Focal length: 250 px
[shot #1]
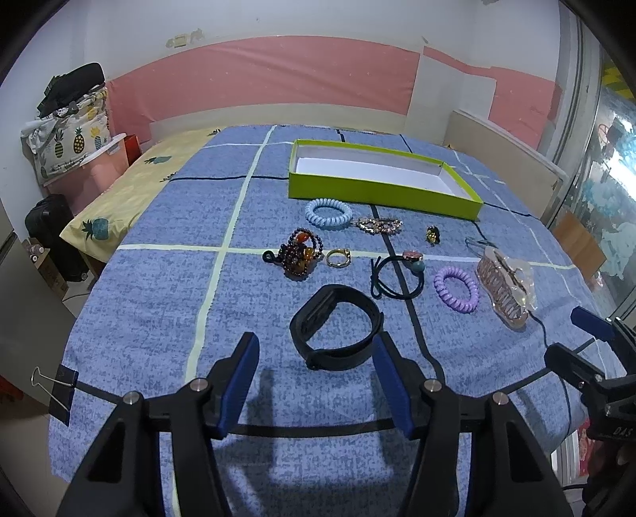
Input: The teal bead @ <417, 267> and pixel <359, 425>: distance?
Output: 5.7 in
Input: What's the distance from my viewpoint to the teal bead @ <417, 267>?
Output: 8.2 in
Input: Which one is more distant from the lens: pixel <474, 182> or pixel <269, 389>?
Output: pixel <474, 182>
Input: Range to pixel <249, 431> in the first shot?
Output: 4.5 in
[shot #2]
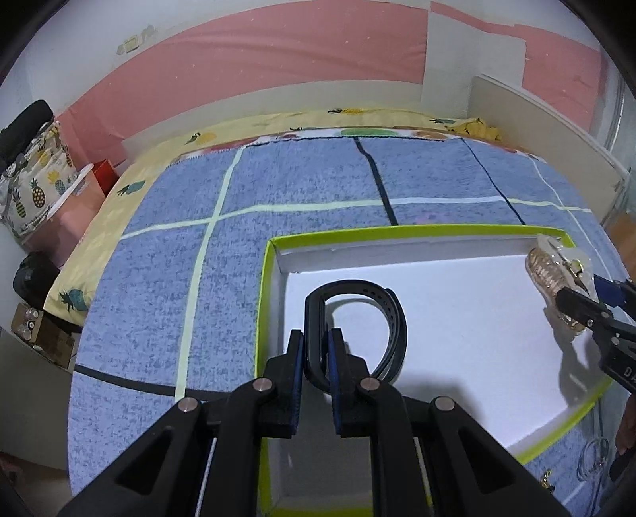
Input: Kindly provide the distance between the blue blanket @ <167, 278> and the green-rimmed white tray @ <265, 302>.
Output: 4.2 in
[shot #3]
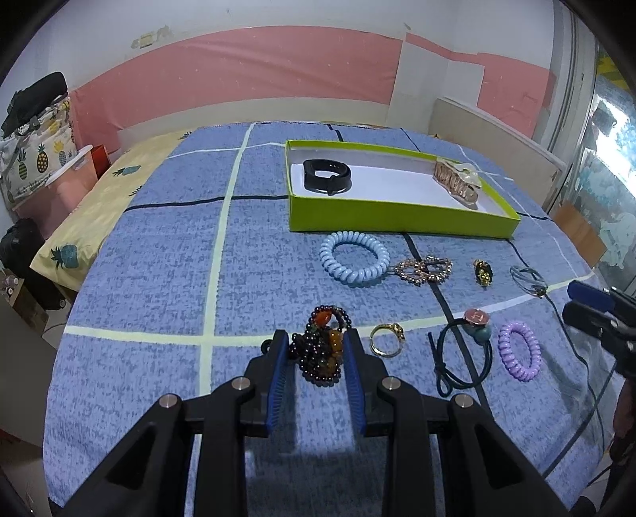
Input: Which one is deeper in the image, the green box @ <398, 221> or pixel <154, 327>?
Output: the green box @ <398, 221>
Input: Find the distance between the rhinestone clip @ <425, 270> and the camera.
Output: 7.1 in
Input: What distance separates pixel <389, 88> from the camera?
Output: 42.7 in
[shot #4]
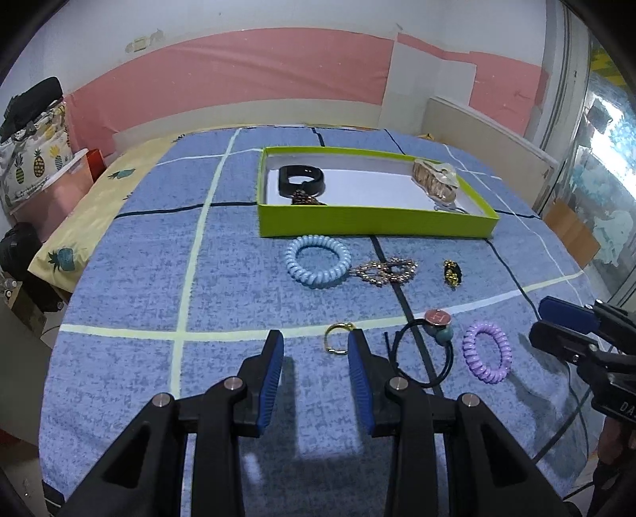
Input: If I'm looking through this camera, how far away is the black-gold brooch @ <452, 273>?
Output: 7.4 in
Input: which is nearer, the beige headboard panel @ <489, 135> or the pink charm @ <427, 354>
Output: the pink charm
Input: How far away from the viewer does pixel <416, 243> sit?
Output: 8.8 in
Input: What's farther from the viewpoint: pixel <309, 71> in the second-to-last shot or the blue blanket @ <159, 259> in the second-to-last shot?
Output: pixel <309, 71> in the second-to-last shot
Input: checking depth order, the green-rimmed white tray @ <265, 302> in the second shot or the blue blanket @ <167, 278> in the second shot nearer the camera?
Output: the green-rimmed white tray
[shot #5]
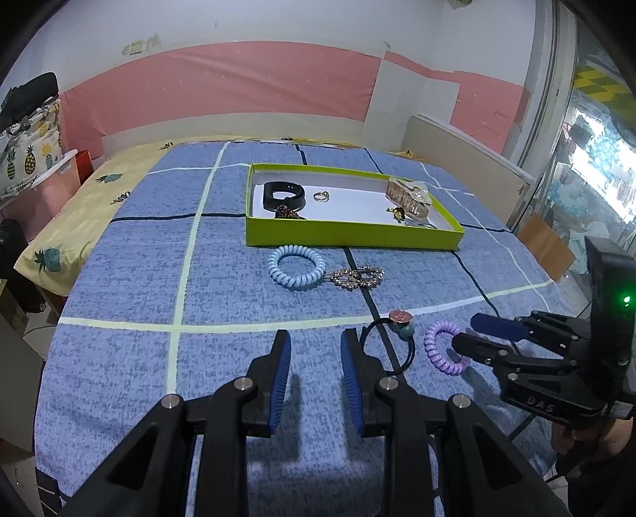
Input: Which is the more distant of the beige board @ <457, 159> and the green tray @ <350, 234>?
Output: the beige board
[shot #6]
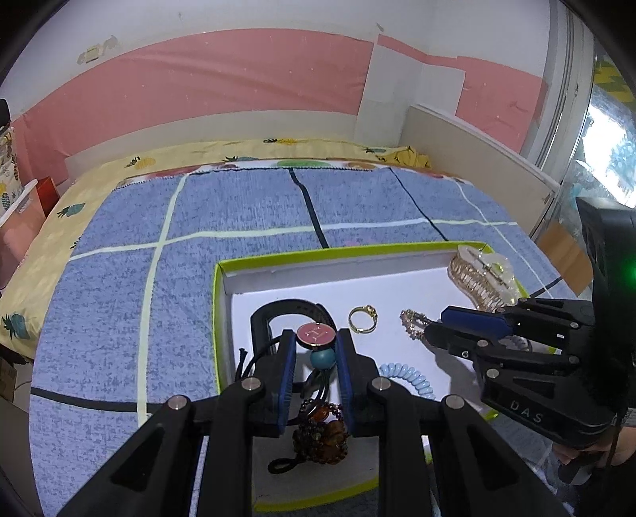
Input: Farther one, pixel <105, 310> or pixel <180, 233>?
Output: pixel <180, 233>
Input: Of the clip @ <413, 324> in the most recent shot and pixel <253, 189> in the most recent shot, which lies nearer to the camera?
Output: the clip @ <413, 324> in the most recent shot
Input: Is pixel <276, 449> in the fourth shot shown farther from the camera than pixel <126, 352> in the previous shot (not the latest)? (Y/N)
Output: N
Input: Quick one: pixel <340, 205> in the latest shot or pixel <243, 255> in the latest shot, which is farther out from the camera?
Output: pixel <340, 205> in the latest shot
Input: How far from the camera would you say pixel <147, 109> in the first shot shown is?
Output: 42.8 in
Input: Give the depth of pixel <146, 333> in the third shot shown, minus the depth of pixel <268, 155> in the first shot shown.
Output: -10.0 in
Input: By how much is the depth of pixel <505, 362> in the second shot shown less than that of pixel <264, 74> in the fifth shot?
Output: 34.9 in
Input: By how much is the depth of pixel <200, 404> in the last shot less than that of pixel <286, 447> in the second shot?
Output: 1.3 in
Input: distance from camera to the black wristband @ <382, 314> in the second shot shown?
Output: 5.8 in
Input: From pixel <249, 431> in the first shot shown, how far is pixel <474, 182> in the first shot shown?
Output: 22.6 in
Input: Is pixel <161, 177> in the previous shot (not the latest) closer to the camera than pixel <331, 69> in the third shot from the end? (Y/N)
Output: Y
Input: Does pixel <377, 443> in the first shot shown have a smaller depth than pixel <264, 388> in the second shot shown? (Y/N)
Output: N
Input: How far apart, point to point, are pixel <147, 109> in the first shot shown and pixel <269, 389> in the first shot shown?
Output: 74.4 in
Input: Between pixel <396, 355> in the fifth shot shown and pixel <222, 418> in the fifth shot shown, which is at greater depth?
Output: pixel <396, 355> in the fifth shot shown
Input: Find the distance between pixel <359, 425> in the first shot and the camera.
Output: 4.8 in
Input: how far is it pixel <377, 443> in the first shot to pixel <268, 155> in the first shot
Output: 16.5 in
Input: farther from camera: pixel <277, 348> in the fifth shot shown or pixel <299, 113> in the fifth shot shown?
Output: pixel <299, 113> in the fifth shot shown
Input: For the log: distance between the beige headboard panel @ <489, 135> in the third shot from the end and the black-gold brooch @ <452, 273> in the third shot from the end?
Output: 43.6 in
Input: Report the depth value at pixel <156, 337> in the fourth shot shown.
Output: 5.4 in
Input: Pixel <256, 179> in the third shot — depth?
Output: 10.2 in
